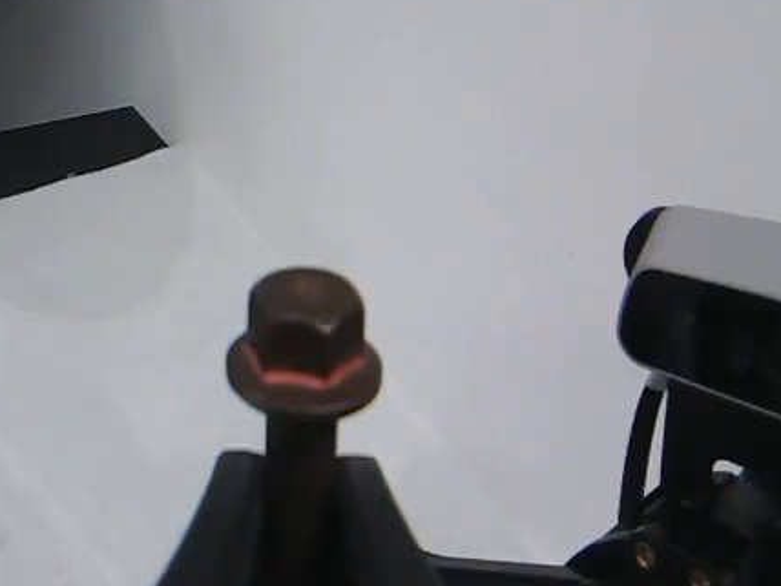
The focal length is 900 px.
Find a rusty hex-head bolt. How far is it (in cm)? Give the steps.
Pixel: (305, 360)
Edge pixels: (239, 339), (370, 346)
Apparent size = sqrt((370 - 239)^2 + (346 - 339)^2) = 131 px
Physical size ≈ 1.5 cm
Depth = focal length * physical size / apparent size = 900 * 1.5 / 131 = 10.3 cm
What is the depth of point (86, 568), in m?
0.393
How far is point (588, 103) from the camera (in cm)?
46.4
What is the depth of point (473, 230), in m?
0.516
